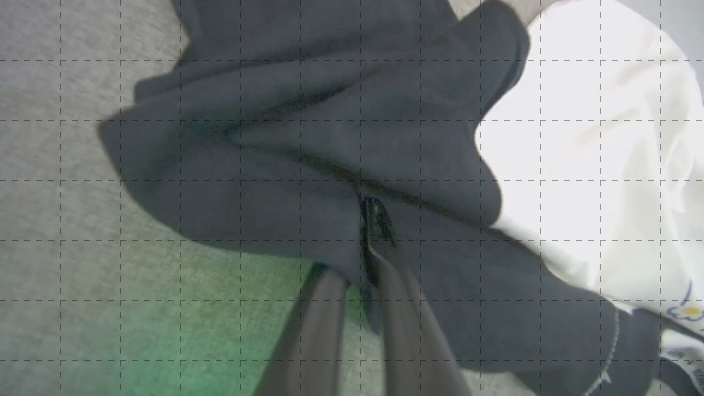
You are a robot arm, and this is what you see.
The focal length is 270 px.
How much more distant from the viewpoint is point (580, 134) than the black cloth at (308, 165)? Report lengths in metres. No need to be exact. 0.05 meters
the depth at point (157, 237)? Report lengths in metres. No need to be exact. 0.08 meters
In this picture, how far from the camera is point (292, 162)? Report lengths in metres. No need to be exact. 0.10 meters
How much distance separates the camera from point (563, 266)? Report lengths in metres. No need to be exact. 0.13 meters
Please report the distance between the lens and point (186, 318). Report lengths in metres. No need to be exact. 0.08 meters
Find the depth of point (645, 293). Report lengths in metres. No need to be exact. 0.14 meters
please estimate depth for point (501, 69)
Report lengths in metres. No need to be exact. 0.12 meters
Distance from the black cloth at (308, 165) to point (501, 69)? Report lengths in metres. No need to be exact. 0.10 meters
